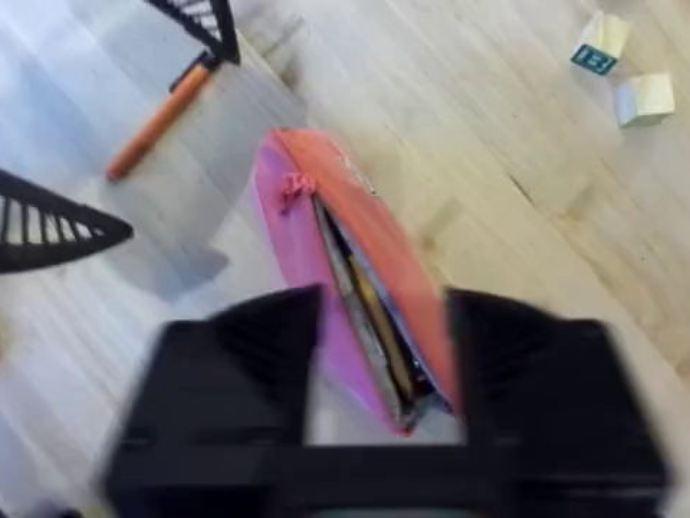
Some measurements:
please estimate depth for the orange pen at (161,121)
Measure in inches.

16.3 inches

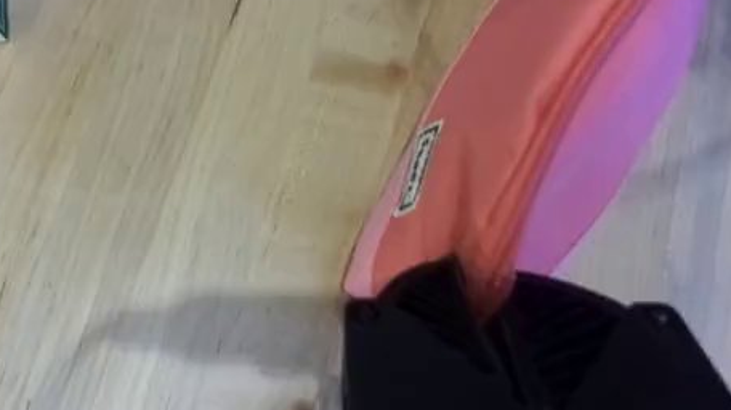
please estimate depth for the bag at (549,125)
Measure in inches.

7.0 inches

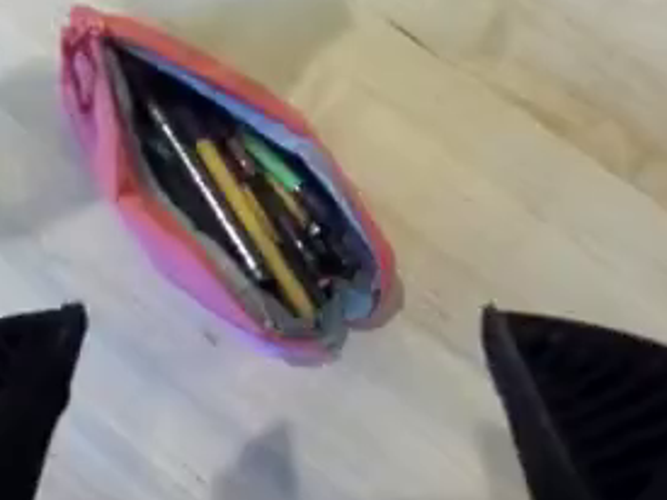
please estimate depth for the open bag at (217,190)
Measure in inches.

18.0 inches

